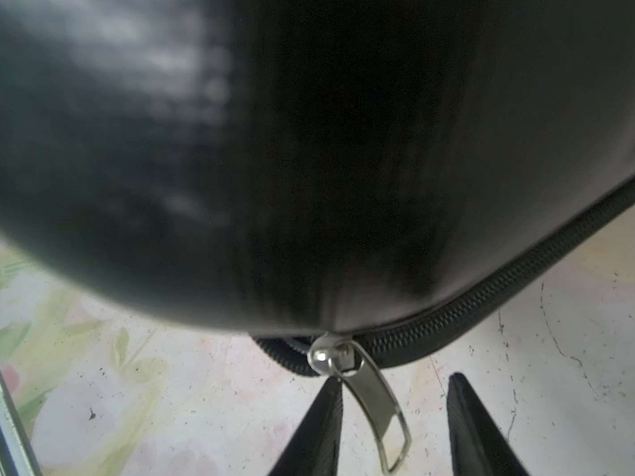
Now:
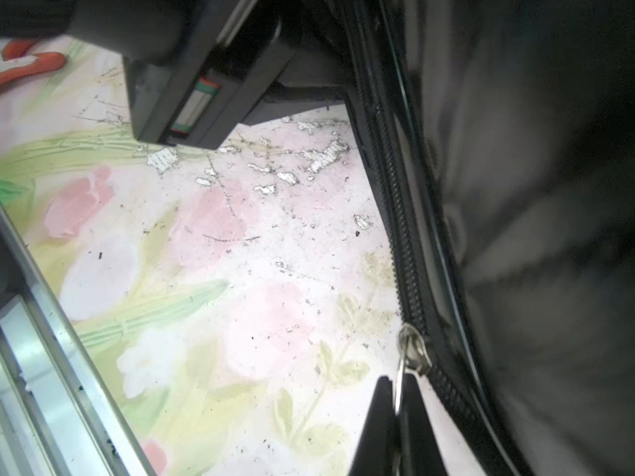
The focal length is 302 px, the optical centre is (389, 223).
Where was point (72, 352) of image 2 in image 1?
out of view
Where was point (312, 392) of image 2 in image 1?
[146, 332]
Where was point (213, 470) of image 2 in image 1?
[55, 391]
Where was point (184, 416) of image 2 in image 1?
[39, 346]
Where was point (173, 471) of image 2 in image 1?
[23, 390]
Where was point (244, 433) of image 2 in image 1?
[85, 362]
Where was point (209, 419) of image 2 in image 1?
[59, 350]
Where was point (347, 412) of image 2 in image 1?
[170, 349]
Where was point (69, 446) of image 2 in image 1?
out of view
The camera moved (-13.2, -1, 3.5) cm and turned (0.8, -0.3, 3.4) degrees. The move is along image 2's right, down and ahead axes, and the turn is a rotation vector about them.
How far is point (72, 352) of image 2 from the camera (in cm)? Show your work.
Same point in image 1: out of view, so can't triangulate
Estimated depth ≈ 22.4 cm
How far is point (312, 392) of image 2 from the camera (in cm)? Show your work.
Same point in image 1: (146, 332)
Lens distortion: small, but non-square pixels can throw off triangulation
Estimated depth ≈ 19.7 cm
